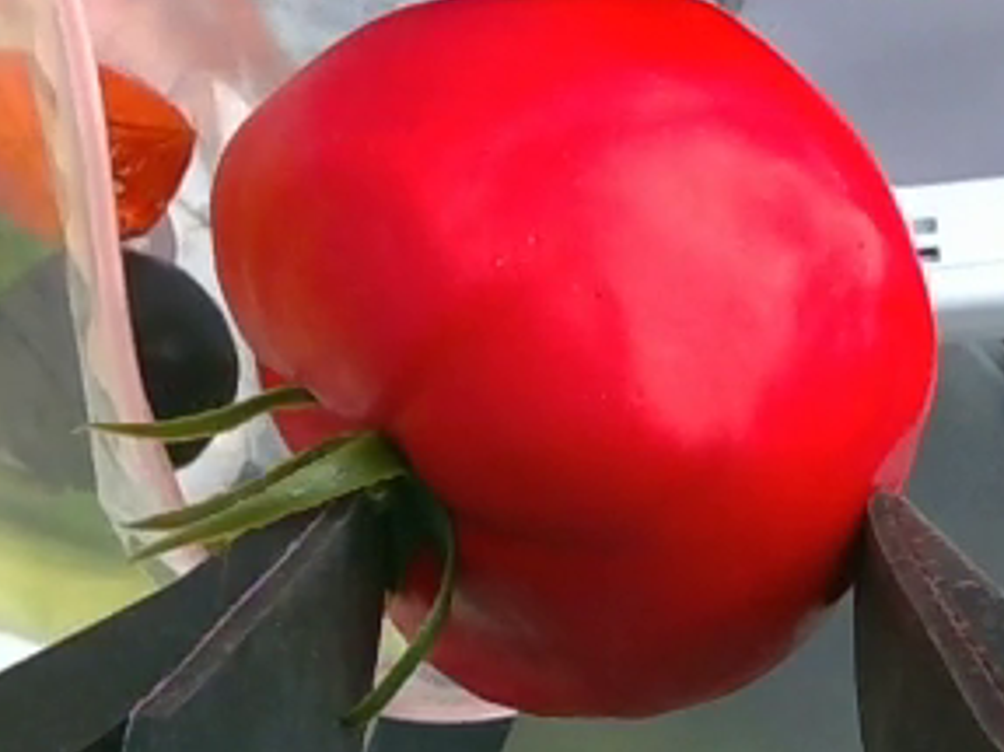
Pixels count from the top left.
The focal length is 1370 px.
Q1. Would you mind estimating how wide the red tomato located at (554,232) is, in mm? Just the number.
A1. 56

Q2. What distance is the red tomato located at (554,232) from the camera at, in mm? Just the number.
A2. 124

